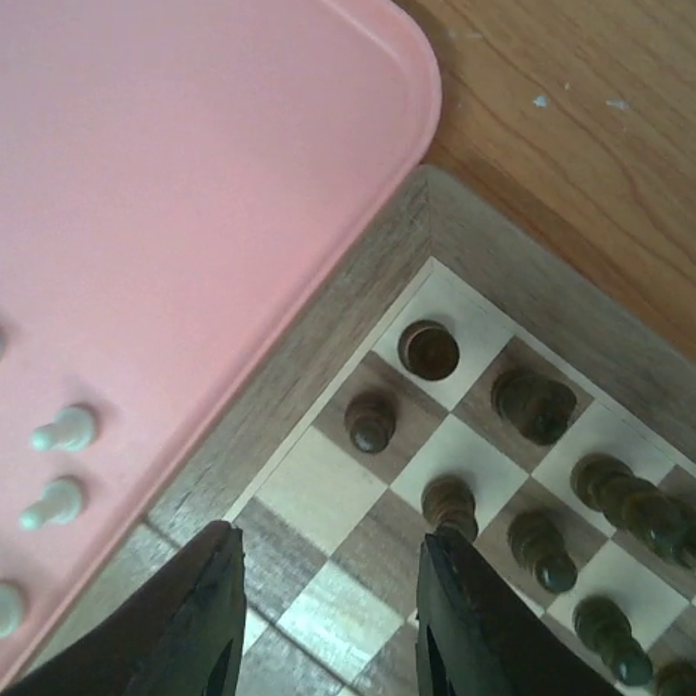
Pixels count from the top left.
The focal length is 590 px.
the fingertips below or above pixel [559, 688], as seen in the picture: above
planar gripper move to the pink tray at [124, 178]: 75 millimeters left and 37 millimeters up
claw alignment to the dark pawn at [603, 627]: 76 millimeters right and 71 millimeters down
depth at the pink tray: 205 millimeters
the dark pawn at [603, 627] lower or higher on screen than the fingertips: lower
